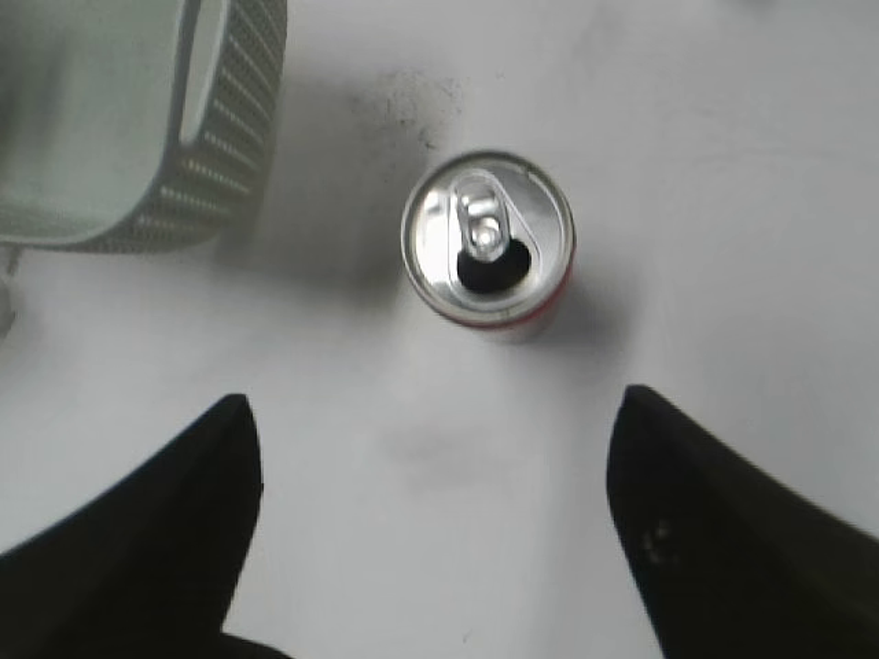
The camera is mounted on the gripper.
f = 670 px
The axial distance from the jaws to the can at x=486, y=236 is 88 millimetres.
The TCP must translate sideways to align with the can at x=486, y=236, by 17 millimetres to the right.
According to the wrist camera, the can at x=486, y=236 sits relative to the claw's center line at 10 millimetres up.
